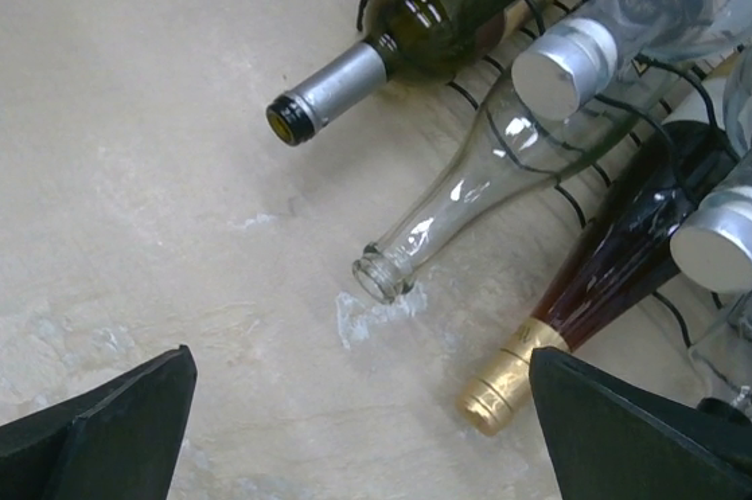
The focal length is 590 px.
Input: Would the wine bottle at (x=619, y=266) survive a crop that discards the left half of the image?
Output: yes
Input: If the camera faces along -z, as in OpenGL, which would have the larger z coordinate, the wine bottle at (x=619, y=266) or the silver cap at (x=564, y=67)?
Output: the silver cap
